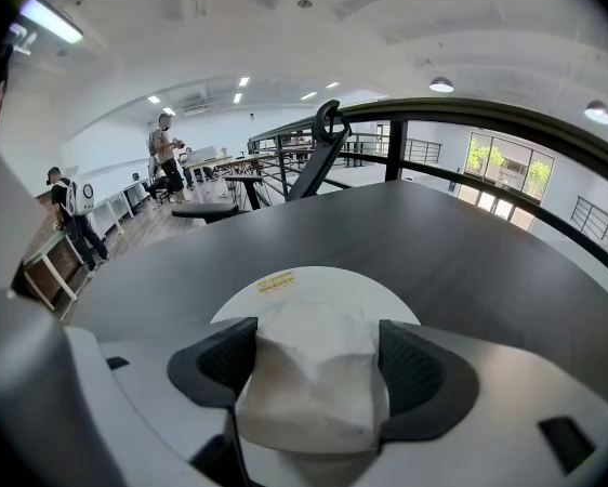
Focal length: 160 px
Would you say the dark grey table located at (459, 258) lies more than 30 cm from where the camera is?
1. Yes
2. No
2
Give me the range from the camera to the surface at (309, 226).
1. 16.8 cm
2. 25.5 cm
2
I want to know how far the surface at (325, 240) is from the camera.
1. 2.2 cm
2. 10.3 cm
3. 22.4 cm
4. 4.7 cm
3
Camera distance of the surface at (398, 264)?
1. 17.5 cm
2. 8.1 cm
1
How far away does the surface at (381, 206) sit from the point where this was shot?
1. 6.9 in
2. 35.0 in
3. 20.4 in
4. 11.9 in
4
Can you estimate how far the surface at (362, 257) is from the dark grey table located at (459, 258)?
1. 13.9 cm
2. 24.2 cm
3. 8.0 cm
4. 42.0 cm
1
